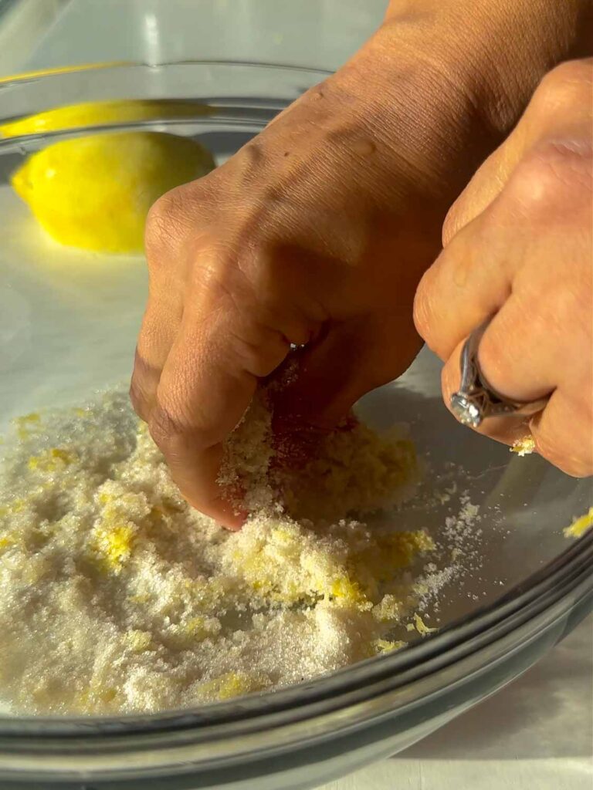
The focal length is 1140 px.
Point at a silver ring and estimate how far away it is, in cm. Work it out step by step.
Location: (481, 391)
Opposite edges: (461, 352), (500, 415)
Size in the image = sqrt((500 - 461)^2 + (415 - 352)^2) = 74 px
Physical size: about 1.9 cm
Depth = focal length * physical size / size in the image = 1140 * 1.9 / 74 = 29.3 cm
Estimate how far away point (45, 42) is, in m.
0.58
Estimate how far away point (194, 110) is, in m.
0.52
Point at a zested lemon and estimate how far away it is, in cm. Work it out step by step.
Location: (106, 186)
Opposite edges: (30, 206), (210, 156)
Size in the image = sqrt((210 - 30)^2 + (206 - 156)^2) = 187 px
Physical size: about 7.8 cm
Depth = focal length * physical size / size in the image = 1140 * 7.8 / 187 = 47.6 cm
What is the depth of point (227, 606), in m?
0.36
